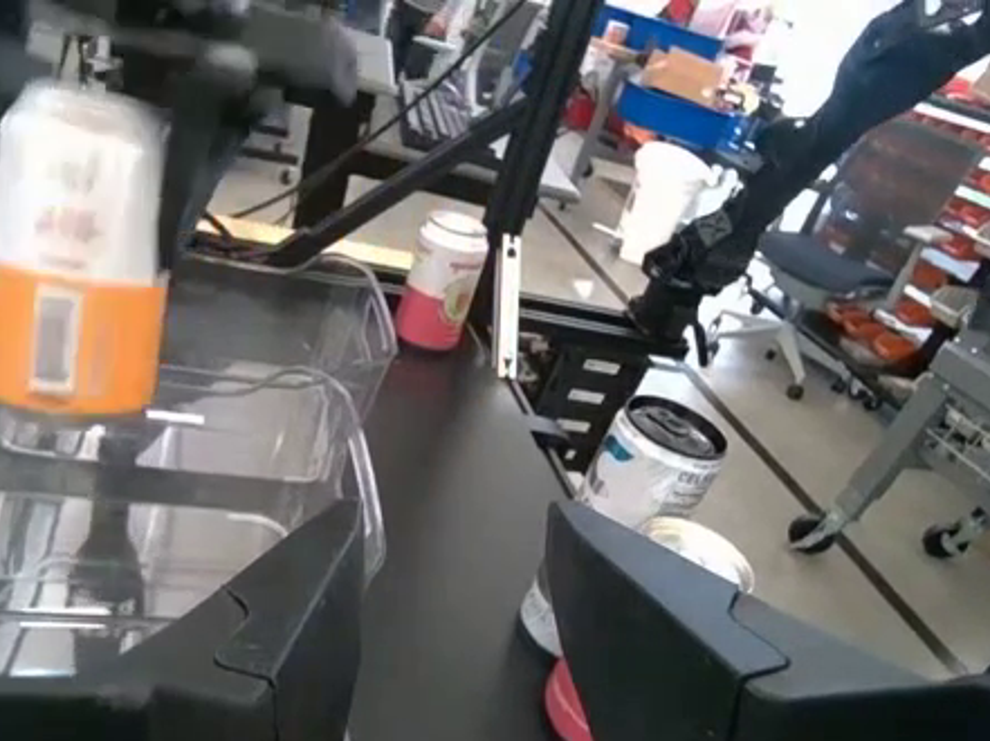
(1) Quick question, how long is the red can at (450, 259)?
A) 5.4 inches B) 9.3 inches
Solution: A) 5.4 inches
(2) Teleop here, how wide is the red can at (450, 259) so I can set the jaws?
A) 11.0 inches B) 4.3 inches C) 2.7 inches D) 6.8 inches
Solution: C) 2.7 inches
